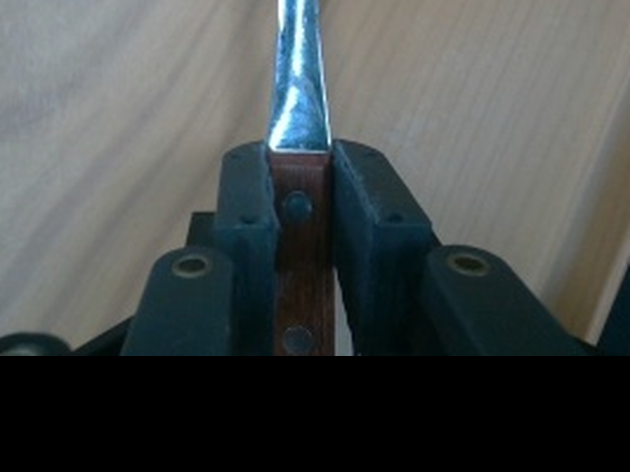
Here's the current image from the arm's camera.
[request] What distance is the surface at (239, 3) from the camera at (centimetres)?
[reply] 11.5
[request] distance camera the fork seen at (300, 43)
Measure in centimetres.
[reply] 9.4
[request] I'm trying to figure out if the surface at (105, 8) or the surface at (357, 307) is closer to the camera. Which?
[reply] surface at (357, 307)
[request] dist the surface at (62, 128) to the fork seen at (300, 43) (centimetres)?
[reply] 5.7
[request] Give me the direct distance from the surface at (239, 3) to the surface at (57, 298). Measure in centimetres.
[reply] 7.8
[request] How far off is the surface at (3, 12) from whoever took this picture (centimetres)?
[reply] 10.4
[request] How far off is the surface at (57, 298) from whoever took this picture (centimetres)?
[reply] 10.8
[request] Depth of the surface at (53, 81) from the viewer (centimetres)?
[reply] 10.7
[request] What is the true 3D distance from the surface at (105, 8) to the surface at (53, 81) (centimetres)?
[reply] 2.0
